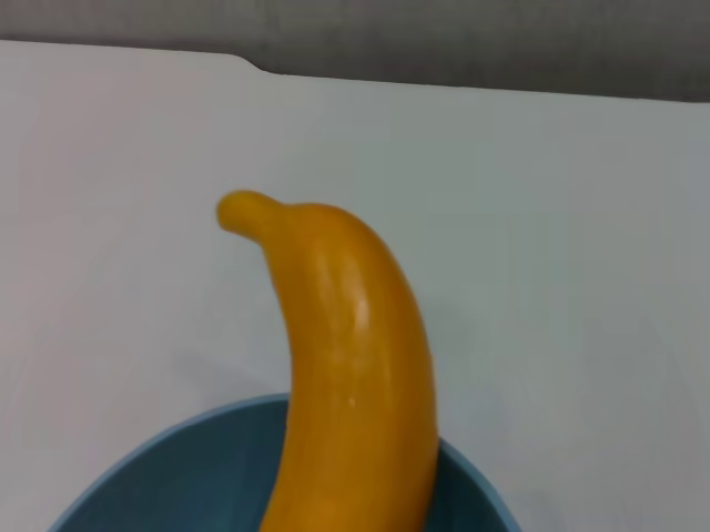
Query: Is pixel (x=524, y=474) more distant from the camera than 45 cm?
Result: no
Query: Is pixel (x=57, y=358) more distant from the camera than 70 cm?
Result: no
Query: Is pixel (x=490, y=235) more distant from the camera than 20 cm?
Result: yes
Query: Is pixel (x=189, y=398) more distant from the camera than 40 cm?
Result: no
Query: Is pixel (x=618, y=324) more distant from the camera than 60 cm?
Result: no
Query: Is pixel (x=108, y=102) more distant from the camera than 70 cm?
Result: no
